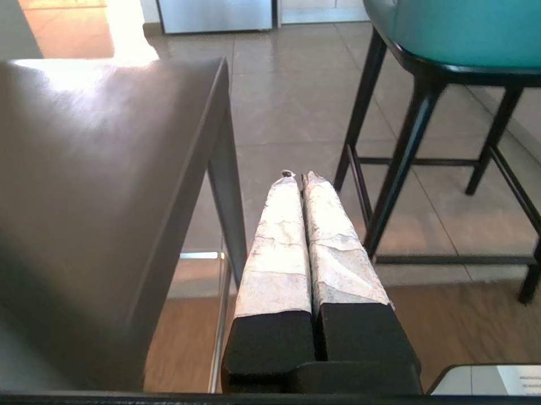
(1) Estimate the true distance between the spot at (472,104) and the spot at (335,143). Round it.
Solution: 64 centimetres
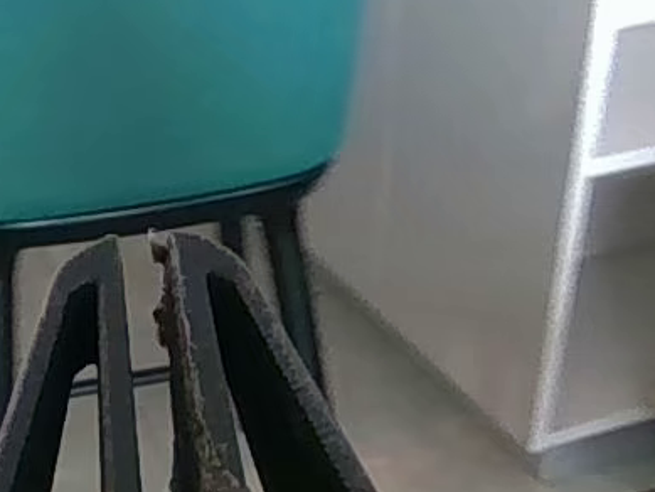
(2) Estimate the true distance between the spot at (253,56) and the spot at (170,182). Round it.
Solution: 12 centimetres
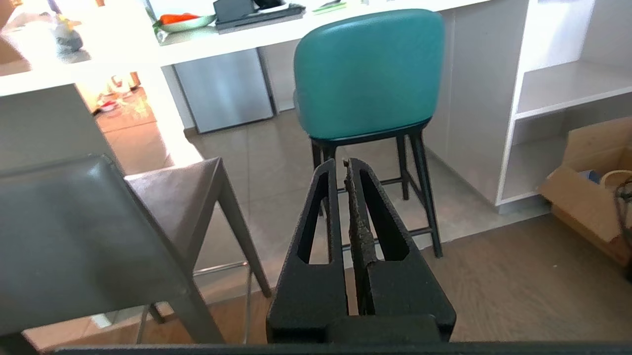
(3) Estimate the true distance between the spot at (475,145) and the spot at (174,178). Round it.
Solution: 107 centimetres
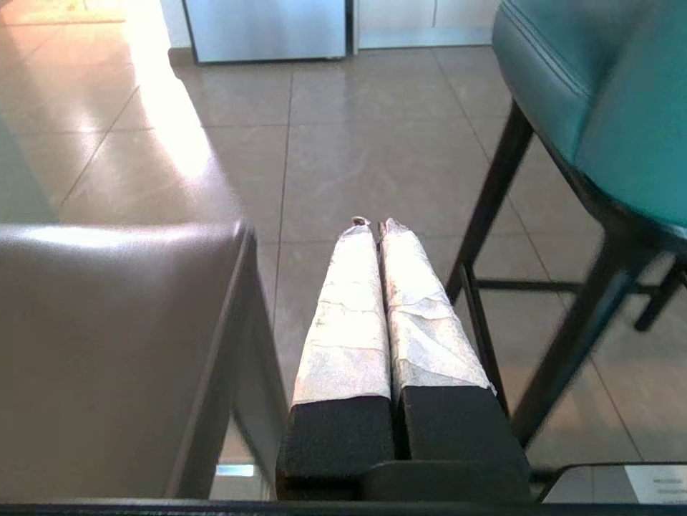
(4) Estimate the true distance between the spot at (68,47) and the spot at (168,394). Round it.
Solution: 247 centimetres
